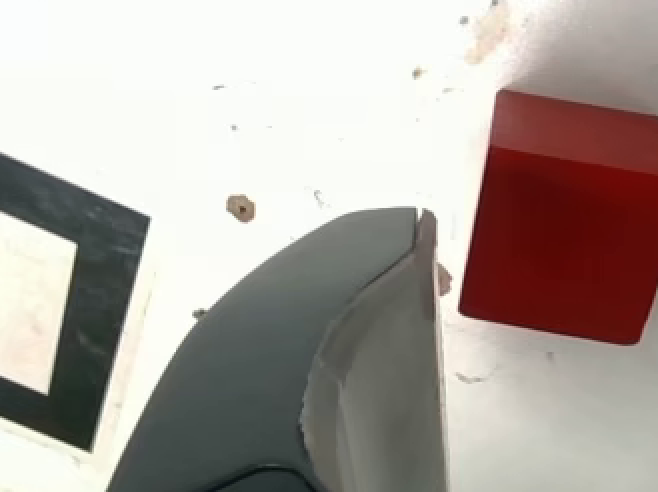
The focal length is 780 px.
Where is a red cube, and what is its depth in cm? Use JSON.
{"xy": [573, 217], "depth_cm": 15.6}
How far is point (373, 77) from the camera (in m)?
0.186
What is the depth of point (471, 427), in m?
0.237
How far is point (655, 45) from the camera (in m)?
0.175
